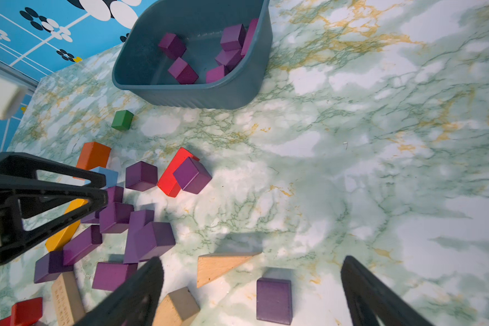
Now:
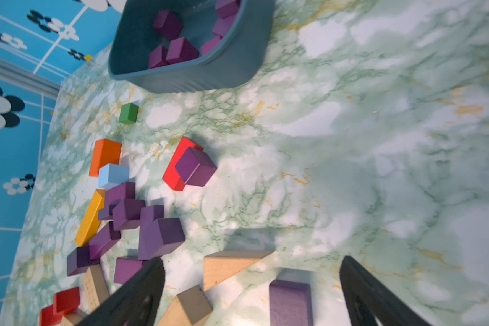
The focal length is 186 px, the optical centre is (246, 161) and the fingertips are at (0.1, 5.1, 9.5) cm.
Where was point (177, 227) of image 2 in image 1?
[168, 231]
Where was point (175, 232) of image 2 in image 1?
[166, 235]
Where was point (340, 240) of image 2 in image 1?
[316, 242]
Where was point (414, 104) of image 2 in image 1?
[372, 140]
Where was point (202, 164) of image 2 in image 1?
[200, 173]
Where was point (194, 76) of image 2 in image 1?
[199, 96]
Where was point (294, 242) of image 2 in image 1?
[279, 244]
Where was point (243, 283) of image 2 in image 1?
[231, 282]
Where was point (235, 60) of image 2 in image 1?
[238, 89]
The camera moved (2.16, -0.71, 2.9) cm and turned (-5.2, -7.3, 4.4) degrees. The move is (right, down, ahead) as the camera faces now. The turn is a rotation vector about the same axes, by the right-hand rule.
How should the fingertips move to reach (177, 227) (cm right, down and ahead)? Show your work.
Match in image 1: (168, 231)
Lens distortion: small
Without the rotation = (168, 231) rotated by (5.2, 7.3, -4.4) degrees = (201, 214)
Shift in x = 201 - 177 = 24 px
Pixels from centre = 201 - 246 = -45 px
Depth = (focal length × move right - pixels from centre × move ahead) / shift = (186 × 2.16 - (-45) × 2.9) / 24 = (401.76 - (-130.5)) / 24 = 532.26 / 24 = 22.2 cm
Right of the camera ≈ -8.2 cm
Down from the camera ≈ 7.4 cm
From the fingertips = (right, down, depth) - fingertips = (-8.2, 7.4, 22.2) - (0.1, 5.1, 9.5) = (-8.3, 2.3, 12.7) cm
Between the fingers? no
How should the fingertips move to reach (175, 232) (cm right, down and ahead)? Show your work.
Match in image 1: (166, 235)
Lens distortion: small
Without the rotation = (166, 235) rotated by (5.2, 7.3, -4.4) degrees = (200, 218)
Shift in x = 200 - 175 = 25 px
Pixels from centre = 200 - 246 = -46 px
Depth = (focal length × move right - pixels from centre × move ahead) / shift = (186 × 2.16 - (-46) × 2.9) / 25 = (401.76 - (-133.4)) / 25 = 535.16 / 25 = 21.4 cm
Right of the camera ≈ -8.3 cm
Down from the camera ≈ 7.7 cm
From the fingertips = (right, down, depth) - fingertips = (-8.3, 7.7, 21.4) - (0.1, 5.1, 9.5) = (-8.4, 2.6, 11.9) cm
Between the fingers? no
